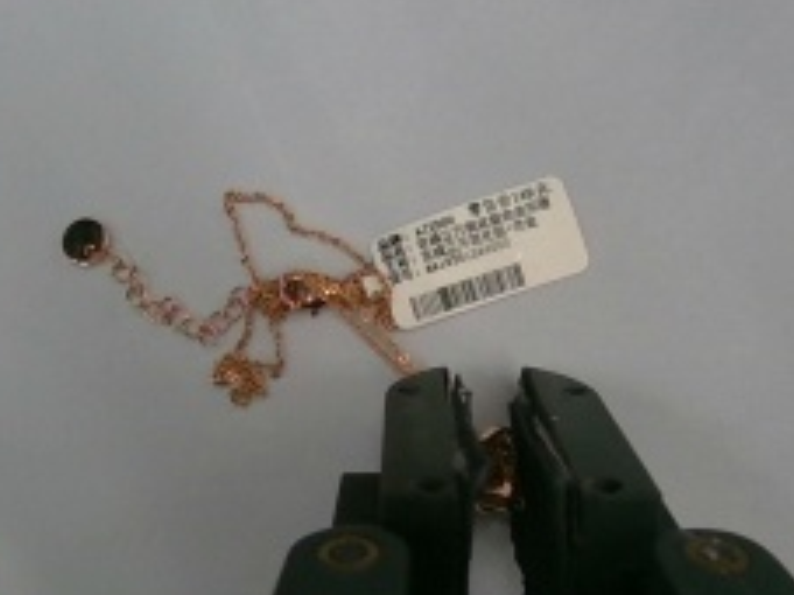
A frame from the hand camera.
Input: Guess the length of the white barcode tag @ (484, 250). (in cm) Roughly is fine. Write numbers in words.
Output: three centimetres
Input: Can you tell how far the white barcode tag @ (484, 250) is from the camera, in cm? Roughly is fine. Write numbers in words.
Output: eleven centimetres
